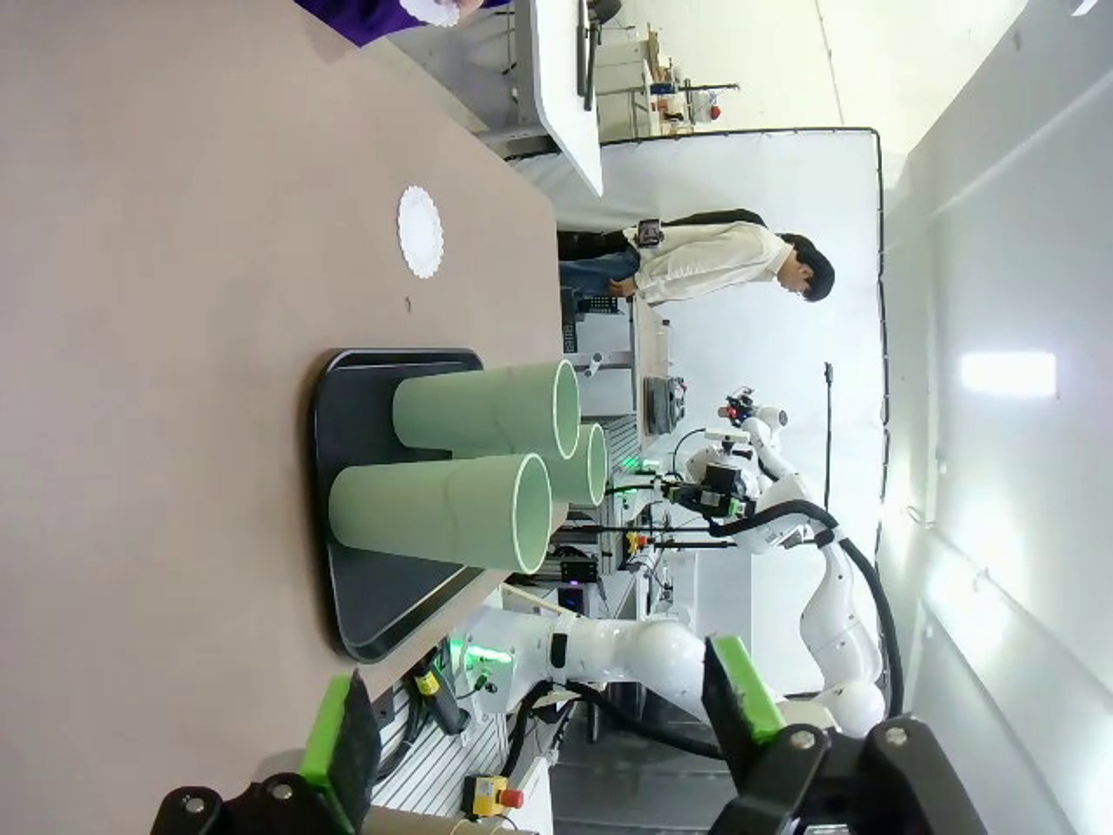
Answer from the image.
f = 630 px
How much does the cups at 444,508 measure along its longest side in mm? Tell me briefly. It's 172 mm long.
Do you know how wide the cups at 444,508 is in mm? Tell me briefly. I'd estimate 70 mm.
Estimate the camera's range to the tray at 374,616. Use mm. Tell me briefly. Maybe 539 mm.
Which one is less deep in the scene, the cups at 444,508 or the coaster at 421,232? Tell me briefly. The cups.
